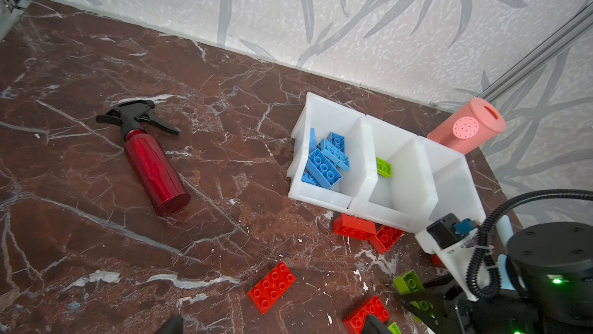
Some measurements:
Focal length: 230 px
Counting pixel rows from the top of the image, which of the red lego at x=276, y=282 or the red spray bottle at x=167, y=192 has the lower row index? the red spray bottle
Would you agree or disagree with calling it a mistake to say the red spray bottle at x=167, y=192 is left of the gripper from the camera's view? disagree
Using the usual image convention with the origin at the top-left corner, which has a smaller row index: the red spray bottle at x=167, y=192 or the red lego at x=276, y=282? the red spray bottle
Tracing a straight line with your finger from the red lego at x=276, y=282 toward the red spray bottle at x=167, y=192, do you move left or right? left
